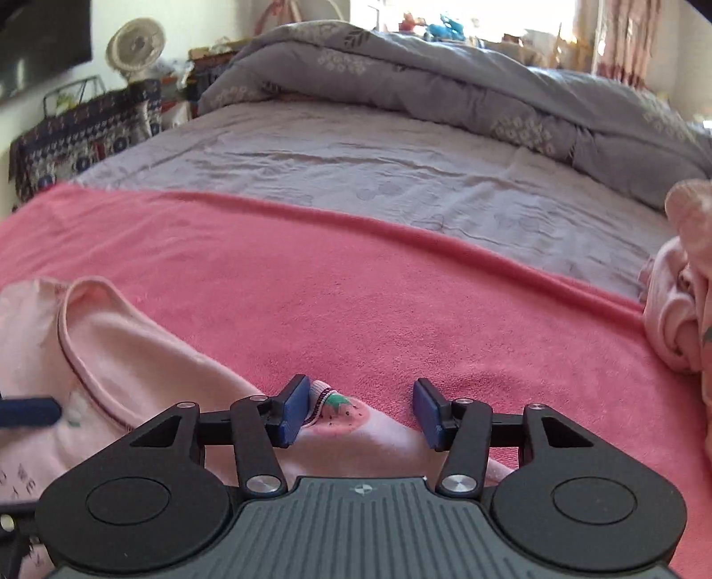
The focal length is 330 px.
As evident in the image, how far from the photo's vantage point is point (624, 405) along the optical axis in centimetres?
16.0

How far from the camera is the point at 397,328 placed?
19.9cm

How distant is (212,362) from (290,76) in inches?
33.21

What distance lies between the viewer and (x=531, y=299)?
22.9 centimetres

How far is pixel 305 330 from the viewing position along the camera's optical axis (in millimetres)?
192

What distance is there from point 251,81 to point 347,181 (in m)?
0.660

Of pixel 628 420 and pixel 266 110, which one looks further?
pixel 266 110

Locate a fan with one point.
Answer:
(135, 45)

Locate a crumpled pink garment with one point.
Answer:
(680,302)

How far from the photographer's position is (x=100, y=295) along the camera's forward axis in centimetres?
18.1

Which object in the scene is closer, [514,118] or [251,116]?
[514,118]

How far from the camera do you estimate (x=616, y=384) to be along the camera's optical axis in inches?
6.80

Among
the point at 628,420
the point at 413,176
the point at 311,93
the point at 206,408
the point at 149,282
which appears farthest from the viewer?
the point at 311,93

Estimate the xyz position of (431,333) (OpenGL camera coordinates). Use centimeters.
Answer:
(4.1, -1.6, -19.7)

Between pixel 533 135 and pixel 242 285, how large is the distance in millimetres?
620

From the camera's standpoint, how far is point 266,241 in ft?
0.847

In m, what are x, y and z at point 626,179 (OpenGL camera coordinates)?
(0.518, 0.251, -0.466)

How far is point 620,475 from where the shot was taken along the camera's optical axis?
0.047 metres

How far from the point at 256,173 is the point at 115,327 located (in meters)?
0.273
